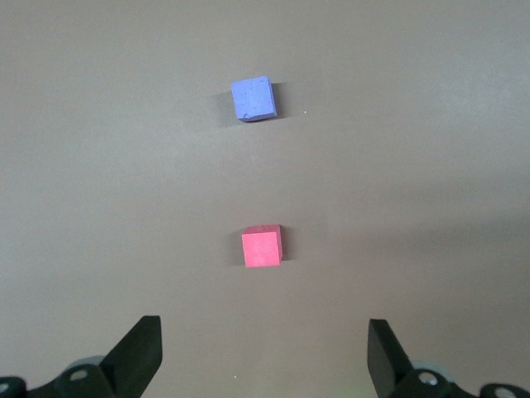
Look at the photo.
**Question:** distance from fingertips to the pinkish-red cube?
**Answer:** ~43.0 centimetres

